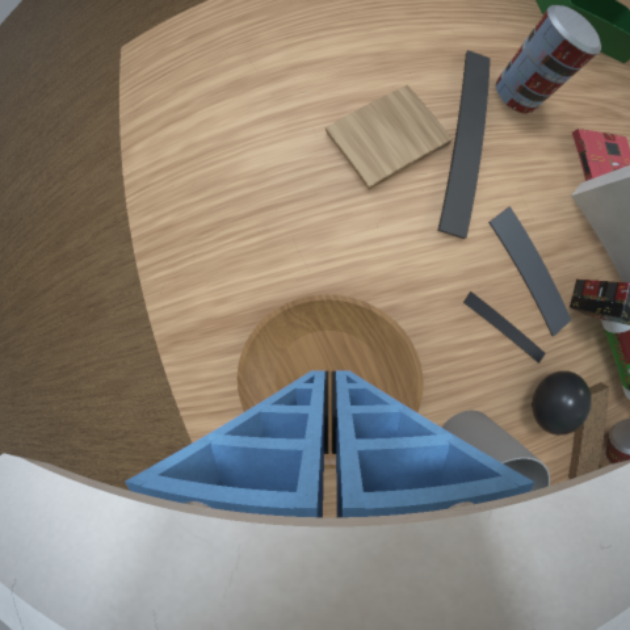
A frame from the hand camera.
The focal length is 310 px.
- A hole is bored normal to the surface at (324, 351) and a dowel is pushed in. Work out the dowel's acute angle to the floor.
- Roughly 90 degrees
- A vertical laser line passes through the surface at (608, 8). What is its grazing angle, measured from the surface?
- Roughly 0 degrees
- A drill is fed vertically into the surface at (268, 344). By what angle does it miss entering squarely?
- Roughly 25 degrees
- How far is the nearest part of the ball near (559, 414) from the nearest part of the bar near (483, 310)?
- Roughly 16 millimeters
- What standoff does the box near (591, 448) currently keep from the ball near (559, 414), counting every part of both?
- Roughly 20 millimeters
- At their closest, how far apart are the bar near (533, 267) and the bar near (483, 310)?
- Roughly 19 millimeters
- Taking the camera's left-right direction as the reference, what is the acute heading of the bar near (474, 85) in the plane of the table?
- Roughly 76 degrees
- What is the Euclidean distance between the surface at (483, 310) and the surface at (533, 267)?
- Roughly 71 millimeters
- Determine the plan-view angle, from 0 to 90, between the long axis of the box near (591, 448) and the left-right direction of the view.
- Roughly 76 degrees
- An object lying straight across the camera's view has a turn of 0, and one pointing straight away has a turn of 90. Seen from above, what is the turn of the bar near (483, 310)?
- Roughly 33 degrees
